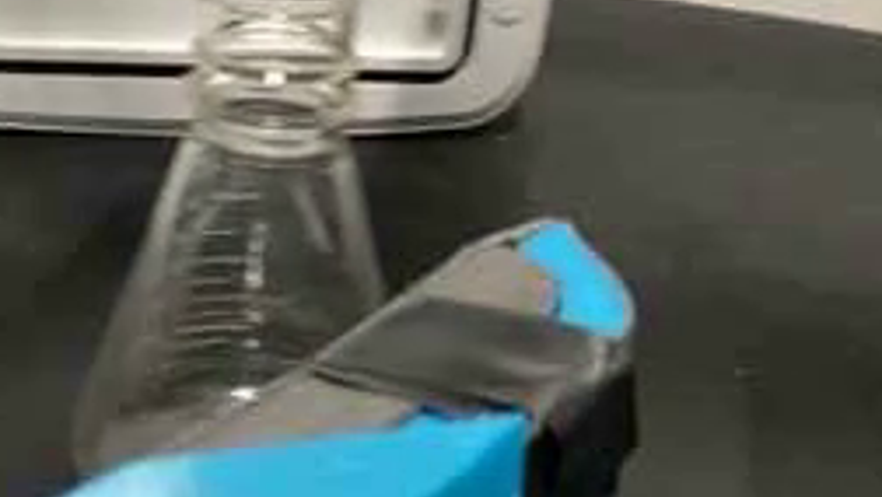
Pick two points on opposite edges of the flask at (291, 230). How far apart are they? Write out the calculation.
Actual size ≈ 4.7 cm
Endpoints: (162, 195), (371, 253)
Size in pixels = sqrt((371 - 162)^2 + (253 - 195)^2) = 217 px
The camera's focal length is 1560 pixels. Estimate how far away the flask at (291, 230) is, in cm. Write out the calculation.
Distance from the camera = focal length * actual size / size in pixels = 1560 * 4.7 / 217 = 33.8 cm
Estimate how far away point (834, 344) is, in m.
0.466
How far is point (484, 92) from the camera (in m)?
0.588
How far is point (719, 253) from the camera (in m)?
0.516
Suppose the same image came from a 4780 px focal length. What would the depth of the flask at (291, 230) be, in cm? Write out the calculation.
Distance from the camera = focal length * actual size / size in pixels = 4780 * 4.7 / 217 = 103.5 cm
